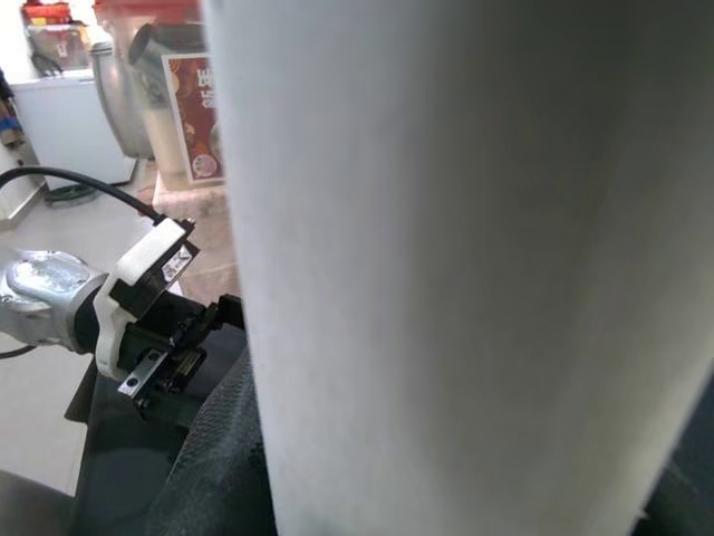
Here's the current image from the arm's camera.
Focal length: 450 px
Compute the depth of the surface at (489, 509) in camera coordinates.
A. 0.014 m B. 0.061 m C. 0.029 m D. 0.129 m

B. 0.061 m

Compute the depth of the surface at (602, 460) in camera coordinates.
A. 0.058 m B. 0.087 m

A. 0.058 m

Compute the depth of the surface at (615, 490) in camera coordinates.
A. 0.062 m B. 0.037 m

A. 0.062 m

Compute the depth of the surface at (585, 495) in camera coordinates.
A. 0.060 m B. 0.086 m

A. 0.060 m

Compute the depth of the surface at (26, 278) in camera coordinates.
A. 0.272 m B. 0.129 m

A. 0.272 m

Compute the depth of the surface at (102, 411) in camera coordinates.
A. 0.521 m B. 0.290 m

B. 0.290 m

